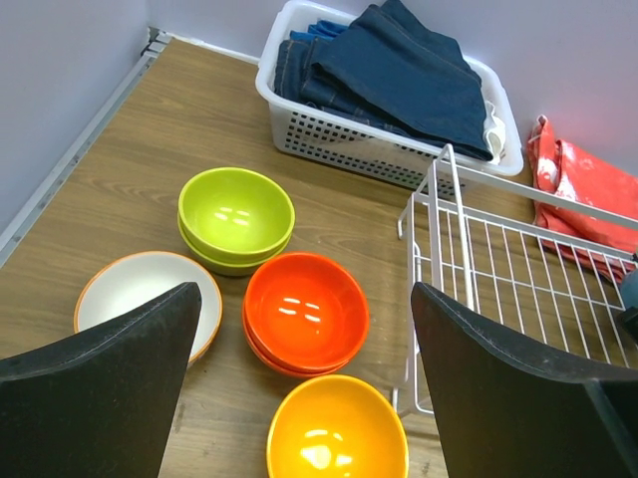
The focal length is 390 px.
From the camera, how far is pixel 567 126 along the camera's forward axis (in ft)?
2.26

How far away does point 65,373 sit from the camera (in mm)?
72

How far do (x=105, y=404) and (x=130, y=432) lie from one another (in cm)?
1.6

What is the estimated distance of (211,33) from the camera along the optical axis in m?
0.64

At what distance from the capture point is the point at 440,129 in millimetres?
465

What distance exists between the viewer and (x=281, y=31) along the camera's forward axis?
51.5cm

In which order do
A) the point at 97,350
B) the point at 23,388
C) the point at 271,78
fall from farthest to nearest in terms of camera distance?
the point at 271,78, the point at 97,350, the point at 23,388

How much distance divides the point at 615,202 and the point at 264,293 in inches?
23.78

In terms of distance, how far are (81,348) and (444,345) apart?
0.308ft

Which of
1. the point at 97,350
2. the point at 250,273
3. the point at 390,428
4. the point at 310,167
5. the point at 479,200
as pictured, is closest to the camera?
the point at 97,350

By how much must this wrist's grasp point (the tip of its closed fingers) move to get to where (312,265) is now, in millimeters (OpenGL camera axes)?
(-2, -2, -220)

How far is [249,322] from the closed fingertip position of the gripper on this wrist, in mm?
179

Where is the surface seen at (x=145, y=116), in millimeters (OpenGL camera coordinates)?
(-231, 167, -506)

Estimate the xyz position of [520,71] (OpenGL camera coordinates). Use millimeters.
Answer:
(321, 278, -622)

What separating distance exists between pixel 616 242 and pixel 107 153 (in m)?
0.69

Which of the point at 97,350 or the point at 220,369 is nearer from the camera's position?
the point at 97,350

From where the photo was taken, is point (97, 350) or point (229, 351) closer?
point (97, 350)

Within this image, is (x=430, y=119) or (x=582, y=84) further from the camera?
(x=582, y=84)

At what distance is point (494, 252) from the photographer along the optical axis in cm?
53.7

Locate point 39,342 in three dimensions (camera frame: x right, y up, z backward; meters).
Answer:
(-0.240, -0.084, -0.329)

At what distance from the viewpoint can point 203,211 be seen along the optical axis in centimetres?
39.1

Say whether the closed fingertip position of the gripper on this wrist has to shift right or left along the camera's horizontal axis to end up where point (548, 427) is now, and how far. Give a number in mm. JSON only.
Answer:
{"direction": "right", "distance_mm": 42}

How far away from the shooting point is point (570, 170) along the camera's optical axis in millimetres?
620

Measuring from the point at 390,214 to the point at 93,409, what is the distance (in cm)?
47.1

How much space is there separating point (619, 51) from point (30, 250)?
81.4cm

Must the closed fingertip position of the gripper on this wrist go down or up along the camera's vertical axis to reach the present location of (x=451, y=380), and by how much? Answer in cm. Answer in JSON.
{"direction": "down", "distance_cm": 1.9}

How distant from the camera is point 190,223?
1.215 ft
